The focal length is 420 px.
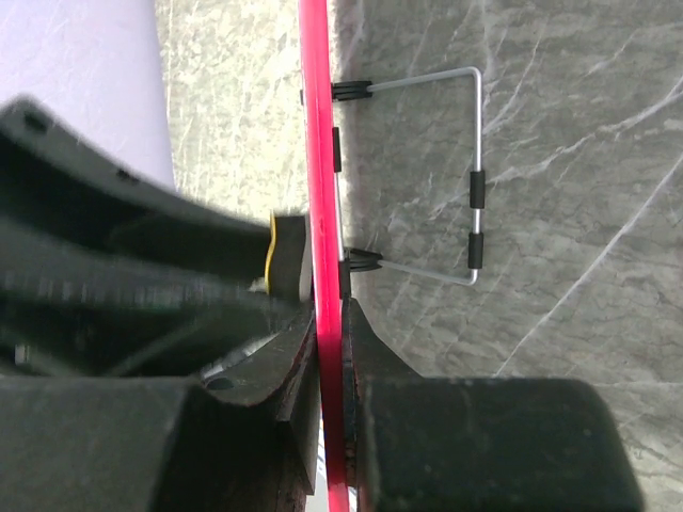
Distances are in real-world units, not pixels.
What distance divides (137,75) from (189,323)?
2.251 feet

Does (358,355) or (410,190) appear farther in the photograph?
(410,190)

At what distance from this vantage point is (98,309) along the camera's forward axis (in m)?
0.14

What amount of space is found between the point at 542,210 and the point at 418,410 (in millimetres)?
264

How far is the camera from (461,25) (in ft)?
0.91

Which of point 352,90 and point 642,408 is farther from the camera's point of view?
point 352,90

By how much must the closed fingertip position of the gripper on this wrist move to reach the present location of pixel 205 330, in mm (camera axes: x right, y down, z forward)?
(-47, 9, 2)

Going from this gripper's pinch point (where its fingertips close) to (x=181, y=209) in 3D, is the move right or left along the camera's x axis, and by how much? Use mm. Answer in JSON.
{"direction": "left", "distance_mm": 59}

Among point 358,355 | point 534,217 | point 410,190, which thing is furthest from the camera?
point 410,190

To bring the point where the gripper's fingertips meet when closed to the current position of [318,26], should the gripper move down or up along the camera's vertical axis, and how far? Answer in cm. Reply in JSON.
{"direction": "up", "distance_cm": 6.8}

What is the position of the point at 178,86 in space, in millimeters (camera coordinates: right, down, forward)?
(-263, -257, 639)

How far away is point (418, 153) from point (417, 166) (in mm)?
11

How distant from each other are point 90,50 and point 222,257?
2.149 feet

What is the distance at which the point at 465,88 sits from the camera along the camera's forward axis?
0.28 metres

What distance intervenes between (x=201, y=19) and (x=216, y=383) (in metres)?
0.60

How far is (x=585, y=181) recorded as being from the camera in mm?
243

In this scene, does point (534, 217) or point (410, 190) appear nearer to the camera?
point (534, 217)

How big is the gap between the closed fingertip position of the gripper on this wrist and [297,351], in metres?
0.06

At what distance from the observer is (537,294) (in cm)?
28.1

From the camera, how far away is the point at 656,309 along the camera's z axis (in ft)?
0.76

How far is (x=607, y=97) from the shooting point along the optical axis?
0.23 meters

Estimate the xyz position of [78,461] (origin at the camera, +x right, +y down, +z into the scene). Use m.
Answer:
(-0.020, 0.015, 0.030)

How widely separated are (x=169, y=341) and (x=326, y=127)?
0.10m

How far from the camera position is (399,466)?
0.03m

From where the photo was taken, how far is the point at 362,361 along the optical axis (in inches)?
3.46

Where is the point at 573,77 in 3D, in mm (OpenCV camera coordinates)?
(126, -100, 235)

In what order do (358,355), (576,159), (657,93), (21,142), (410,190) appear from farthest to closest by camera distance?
1. (410,190)
2. (576,159)
3. (657,93)
4. (21,142)
5. (358,355)
